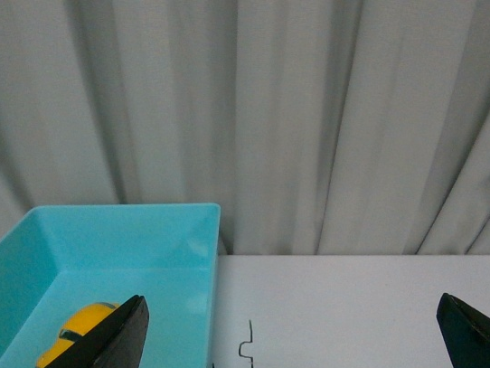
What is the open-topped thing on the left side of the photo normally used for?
Holding or storing things
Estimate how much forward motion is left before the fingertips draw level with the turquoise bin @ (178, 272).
32.1 centimetres
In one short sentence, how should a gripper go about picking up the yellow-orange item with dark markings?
Reach in from above and grip it gently around its sides, keeping clear of the walls around it.
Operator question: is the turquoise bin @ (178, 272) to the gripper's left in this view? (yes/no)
Yes
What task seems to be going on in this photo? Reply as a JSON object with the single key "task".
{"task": "moving an object into or out of a container"}
